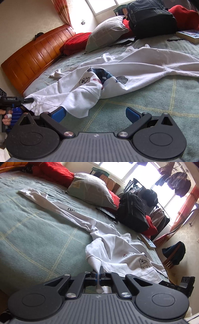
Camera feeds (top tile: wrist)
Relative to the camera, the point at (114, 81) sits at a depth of 195mm.
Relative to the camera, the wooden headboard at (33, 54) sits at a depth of 1113mm.
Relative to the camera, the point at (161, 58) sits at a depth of 227mm.
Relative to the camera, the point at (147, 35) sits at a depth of 476mm.
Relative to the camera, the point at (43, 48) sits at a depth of 1231mm.
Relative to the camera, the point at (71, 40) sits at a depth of 1174mm.
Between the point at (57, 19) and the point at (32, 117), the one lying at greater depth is the point at (57, 19).
